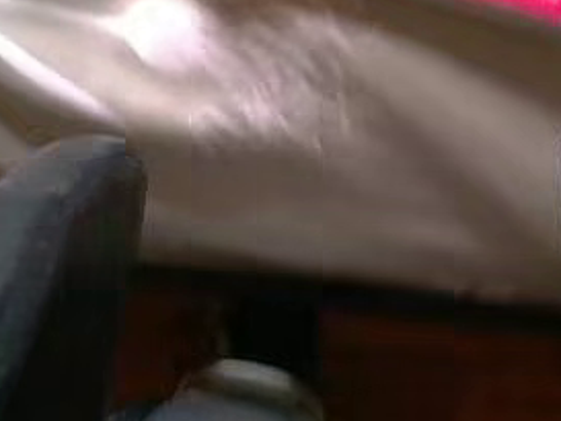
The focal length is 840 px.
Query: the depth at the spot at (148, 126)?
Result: Estimated at 9.3 inches.
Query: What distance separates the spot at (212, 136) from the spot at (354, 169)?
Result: Around 1.7 inches, point to point.
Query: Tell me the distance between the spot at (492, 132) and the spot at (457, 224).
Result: Approximately 1.3 inches.
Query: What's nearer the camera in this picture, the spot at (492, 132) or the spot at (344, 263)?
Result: The spot at (492, 132) is closer.
